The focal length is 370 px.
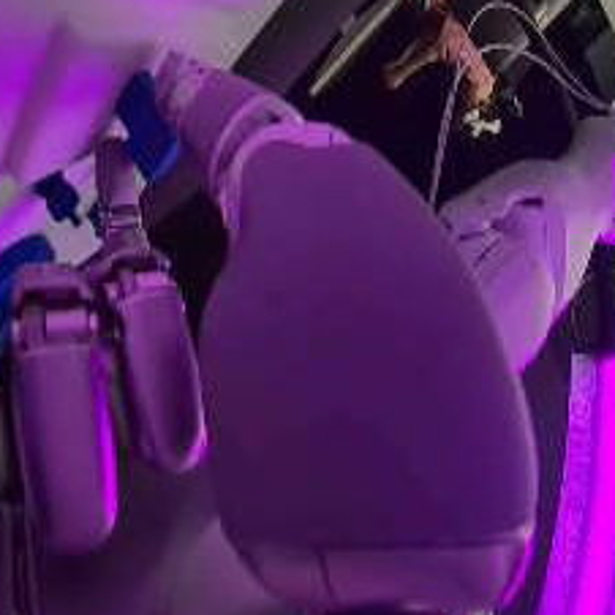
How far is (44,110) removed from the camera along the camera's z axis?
0.264 feet

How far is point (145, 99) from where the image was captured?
4.13 inches

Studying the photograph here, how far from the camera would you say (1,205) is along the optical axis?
10.0 cm

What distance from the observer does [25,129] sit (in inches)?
3.14

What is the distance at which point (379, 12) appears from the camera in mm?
1285

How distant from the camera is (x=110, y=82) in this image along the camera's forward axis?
0.10 meters

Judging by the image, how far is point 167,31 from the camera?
0.353 feet

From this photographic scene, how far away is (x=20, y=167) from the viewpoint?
87 mm

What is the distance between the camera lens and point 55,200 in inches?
4.76
